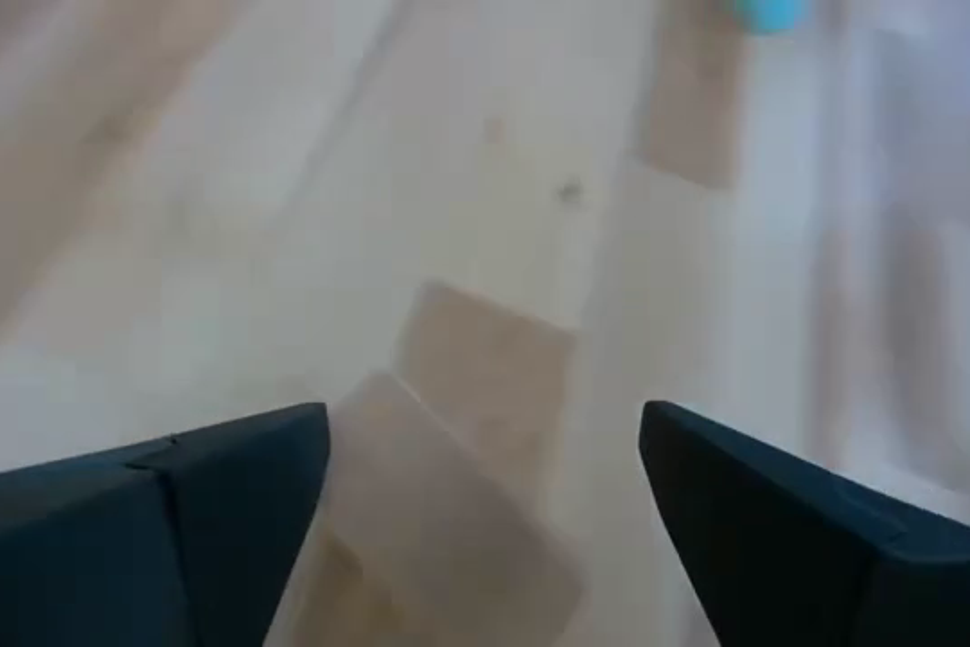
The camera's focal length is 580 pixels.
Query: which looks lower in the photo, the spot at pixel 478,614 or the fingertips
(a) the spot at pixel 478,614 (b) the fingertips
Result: (a)
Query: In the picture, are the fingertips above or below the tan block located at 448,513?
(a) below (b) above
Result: (b)
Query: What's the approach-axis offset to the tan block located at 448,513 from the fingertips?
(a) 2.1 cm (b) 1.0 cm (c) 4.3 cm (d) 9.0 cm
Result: (a)
